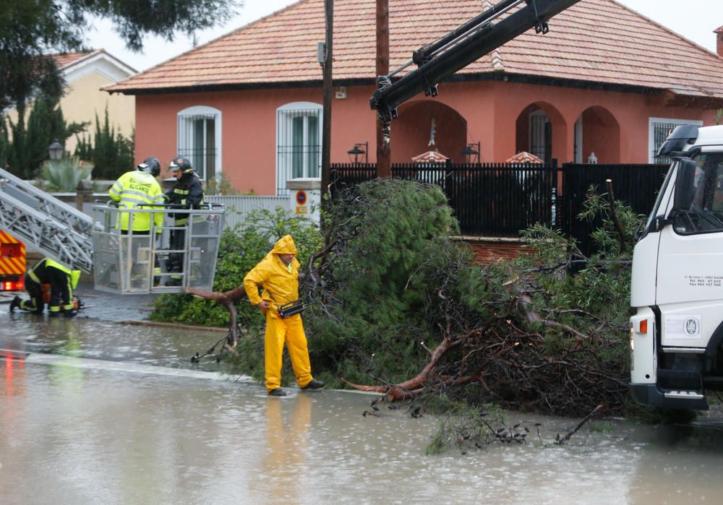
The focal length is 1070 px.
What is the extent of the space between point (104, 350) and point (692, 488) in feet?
28.4

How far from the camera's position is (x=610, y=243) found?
37.2ft

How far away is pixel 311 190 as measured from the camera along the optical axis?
58.2 ft

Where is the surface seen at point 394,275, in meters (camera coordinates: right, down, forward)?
(0.36, 0.26, 11.85)

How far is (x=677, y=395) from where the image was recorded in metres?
8.18

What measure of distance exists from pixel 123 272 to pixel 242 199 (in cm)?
759

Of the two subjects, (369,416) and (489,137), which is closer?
(369,416)

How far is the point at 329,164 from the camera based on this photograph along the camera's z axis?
17.9 meters

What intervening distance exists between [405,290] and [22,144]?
85.5ft

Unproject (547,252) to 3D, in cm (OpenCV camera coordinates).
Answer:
(198, 0, 1139)

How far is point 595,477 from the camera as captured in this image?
25.3 feet

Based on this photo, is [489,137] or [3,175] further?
[489,137]

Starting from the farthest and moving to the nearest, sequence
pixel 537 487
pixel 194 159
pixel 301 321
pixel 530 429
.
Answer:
pixel 194 159, pixel 301 321, pixel 530 429, pixel 537 487

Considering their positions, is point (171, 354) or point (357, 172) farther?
point (357, 172)

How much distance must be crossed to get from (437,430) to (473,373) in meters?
1.15

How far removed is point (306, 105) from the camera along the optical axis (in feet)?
78.5

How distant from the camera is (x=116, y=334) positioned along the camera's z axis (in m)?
15.4

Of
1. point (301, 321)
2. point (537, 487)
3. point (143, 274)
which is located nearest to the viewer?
point (537, 487)

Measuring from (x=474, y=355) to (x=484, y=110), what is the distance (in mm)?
11654

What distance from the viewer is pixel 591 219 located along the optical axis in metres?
16.2

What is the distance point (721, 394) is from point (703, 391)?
4.54 feet

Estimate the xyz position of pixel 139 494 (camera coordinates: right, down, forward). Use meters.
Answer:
(-1.51, 1.65, 7.29)

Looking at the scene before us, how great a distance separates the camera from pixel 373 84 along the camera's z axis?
22297 millimetres
